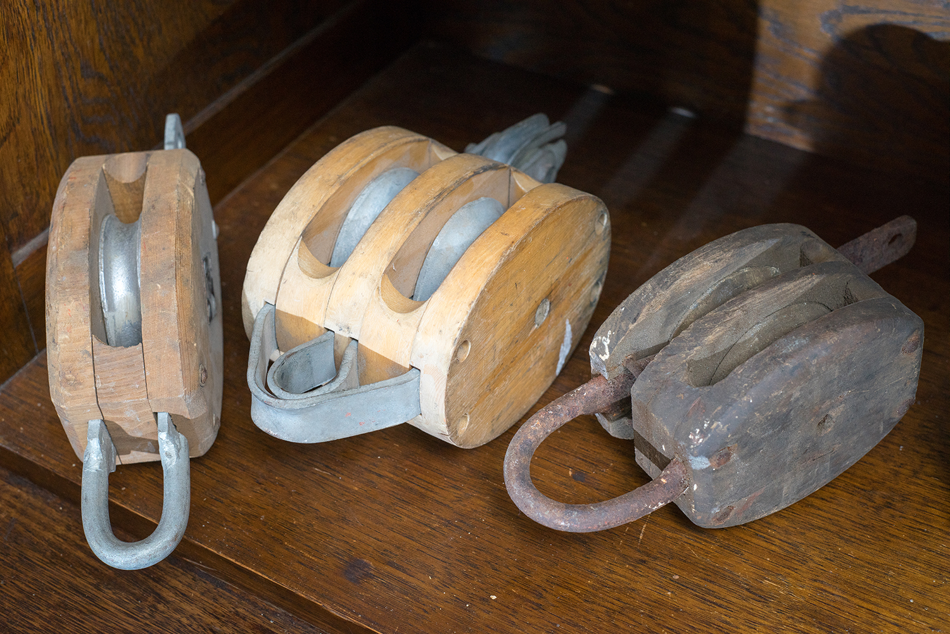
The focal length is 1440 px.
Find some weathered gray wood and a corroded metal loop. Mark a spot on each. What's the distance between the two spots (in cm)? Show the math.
Weathered gray wood: at (776, 390), depth ≈ 70.5 cm
Corroded metal loop: at (582, 512), depth ≈ 70.8 cm
Difference across the image ≈ 11.2 cm
Depth difference = 70.8 − 70.5 = 0.3 cm
Distance = √(difference across the image² + depth difference²) = √(11.2² + 0.3²) = 11.2 cm
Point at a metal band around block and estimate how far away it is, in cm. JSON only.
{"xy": [325, 399], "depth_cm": 73.2}
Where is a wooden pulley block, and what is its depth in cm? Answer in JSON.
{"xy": [134, 320], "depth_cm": 78.3}
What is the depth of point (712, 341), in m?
0.730
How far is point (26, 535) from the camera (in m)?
0.799
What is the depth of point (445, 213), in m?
0.796
